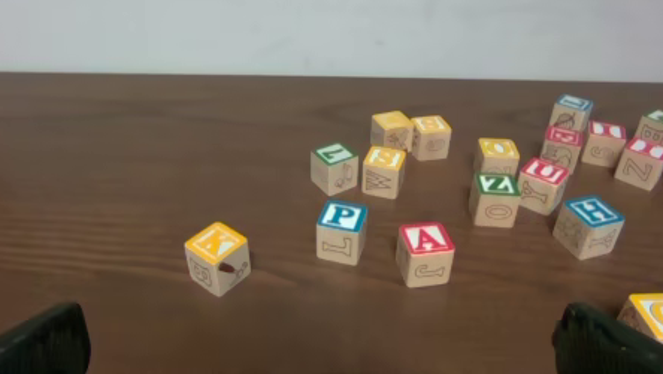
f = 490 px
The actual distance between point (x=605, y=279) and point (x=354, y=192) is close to 19 cm.
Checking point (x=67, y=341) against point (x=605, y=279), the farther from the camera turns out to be point (x=605, y=279).
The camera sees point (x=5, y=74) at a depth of 62 cm.
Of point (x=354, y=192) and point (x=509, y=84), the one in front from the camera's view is point (x=354, y=192).
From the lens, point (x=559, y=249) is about 36 cm away.
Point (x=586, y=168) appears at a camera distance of 44 cm.
